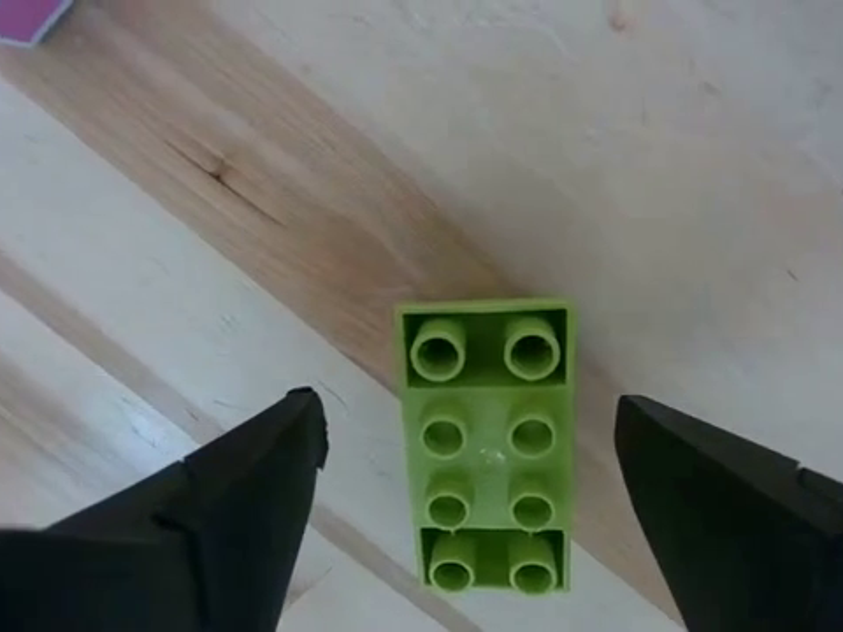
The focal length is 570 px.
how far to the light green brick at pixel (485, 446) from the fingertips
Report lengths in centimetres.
Roughly 0.6 centimetres.
